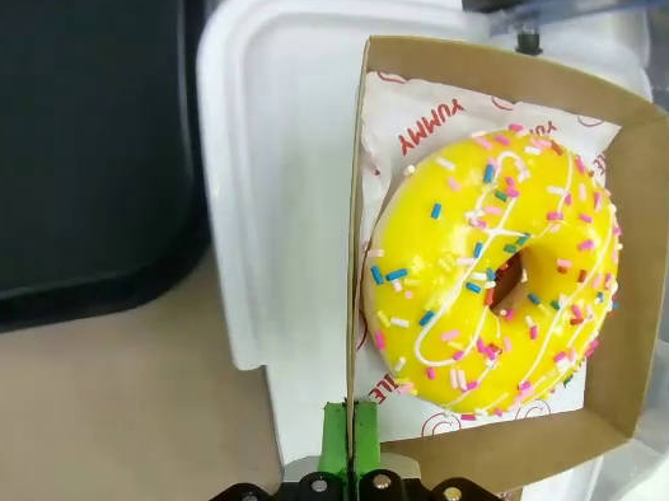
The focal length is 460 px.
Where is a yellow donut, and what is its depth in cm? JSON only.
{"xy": [503, 195], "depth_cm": 10.7}
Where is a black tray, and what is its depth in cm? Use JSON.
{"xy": [90, 214], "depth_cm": 18.1}
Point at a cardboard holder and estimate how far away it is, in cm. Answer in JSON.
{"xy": [503, 455], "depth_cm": 15.8}
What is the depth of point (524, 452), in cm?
16.1
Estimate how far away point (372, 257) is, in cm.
11.6
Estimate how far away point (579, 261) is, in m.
0.122
